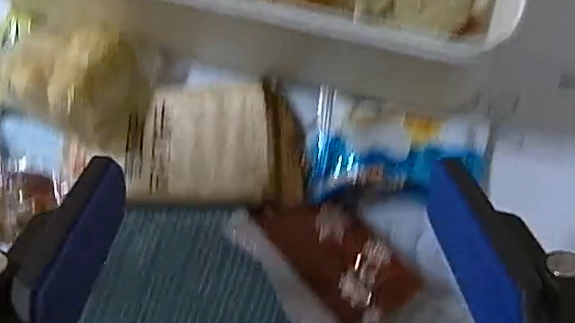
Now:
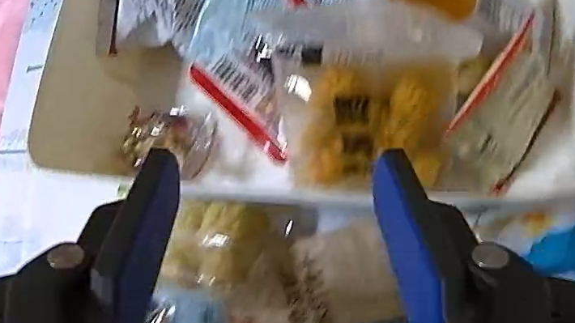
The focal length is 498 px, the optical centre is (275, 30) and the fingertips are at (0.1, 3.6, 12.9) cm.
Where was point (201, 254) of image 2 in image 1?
[56, 66]
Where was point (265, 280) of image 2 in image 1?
[112, 117]
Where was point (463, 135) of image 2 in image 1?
out of view
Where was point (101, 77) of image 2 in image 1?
out of view
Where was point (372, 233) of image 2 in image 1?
[240, 98]
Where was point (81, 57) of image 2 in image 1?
out of view
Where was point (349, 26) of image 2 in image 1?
out of view
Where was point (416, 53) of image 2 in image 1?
out of view
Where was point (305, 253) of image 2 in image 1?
[164, 106]
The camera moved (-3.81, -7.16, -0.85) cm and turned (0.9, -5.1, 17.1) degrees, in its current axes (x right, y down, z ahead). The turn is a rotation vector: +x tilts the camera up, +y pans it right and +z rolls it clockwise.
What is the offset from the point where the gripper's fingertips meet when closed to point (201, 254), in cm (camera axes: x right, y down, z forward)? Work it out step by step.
Match in image 1: (56, 66)
Lens distortion: too large to triangulate
Depth by eye ≈ 25.4 cm
Right of the camera ≈ -4.1 cm
Down from the camera ≈ 12.4 cm
From the fingertips = (right, down, depth) - fingertips = (-4.1, 12.4, 25.4) - (0.1, 3.6, 12.9) = (-4.2, 8.8, 12.5) cm
Between the fingers? no
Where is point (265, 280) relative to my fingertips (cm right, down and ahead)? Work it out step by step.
Match in image 1: (112, 117)
Lens distortion: too large to triangulate
Depth by eye ≈ 24.6 cm
Right of the camera ≈ -0.6 cm
Down from the camera ≈ 13.5 cm
From the fingertips = (right, down, depth) - fingertips = (-0.6, 13.5, 24.6) - (0.1, 3.6, 12.9) = (-0.7, 9.9, 11.7) cm
Between the fingers? no
